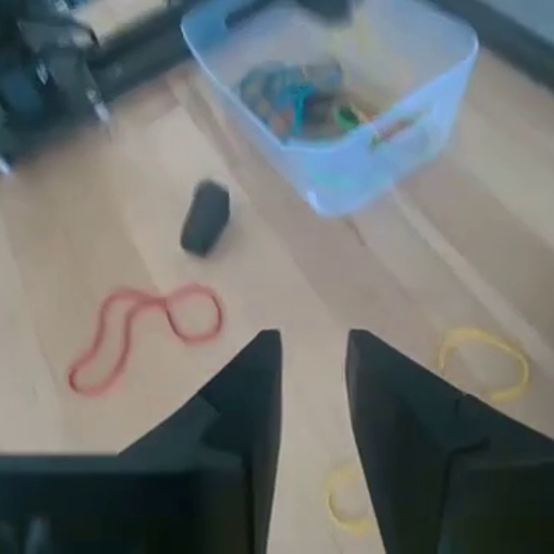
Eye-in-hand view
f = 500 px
Next: overall length of the small black block near column 205, row 222.
Answer: Approx. 5.4cm.
Depth reading at the small black block near column 205, row 222?
Answer: Approx. 36.9cm.
How far should the jaws open to grab the small black block near column 205, row 222?
Answer: Approx. 2.9cm.
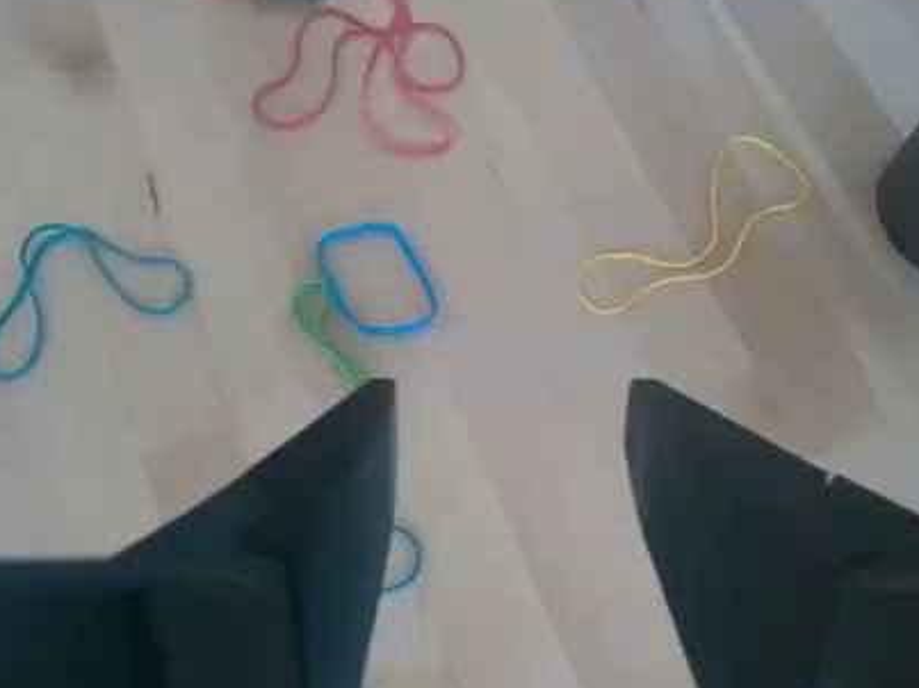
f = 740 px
Depth reading at the blue loop pulled almost square?
Answer: Approx. 37.2cm.
How far should the jaws open to grab the blue loop pulled almost square?
Answer: Approx. 4.7cm.
